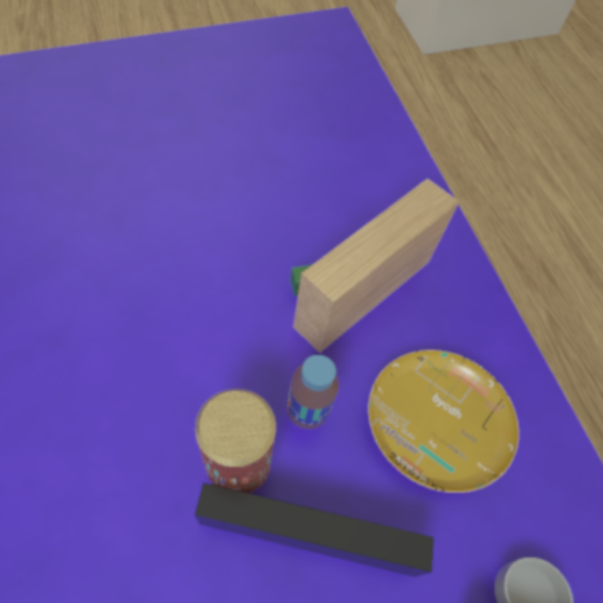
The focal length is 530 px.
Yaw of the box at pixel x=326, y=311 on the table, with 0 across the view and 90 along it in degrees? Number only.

44

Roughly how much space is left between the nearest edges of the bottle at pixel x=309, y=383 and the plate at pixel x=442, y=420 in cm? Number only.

4

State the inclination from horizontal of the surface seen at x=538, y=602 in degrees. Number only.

0

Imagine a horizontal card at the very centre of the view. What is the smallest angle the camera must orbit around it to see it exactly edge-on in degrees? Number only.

58

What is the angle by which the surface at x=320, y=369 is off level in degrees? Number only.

0

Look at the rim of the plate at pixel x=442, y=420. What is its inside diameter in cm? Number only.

15

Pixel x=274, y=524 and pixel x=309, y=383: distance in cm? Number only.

12

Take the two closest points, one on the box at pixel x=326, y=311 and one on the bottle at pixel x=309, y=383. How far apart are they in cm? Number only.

5

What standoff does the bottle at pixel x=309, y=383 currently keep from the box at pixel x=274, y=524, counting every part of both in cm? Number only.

9

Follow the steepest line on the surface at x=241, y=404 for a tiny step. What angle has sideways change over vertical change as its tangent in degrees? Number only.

90

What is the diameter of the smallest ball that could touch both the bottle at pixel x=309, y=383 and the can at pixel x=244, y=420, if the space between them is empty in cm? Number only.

4

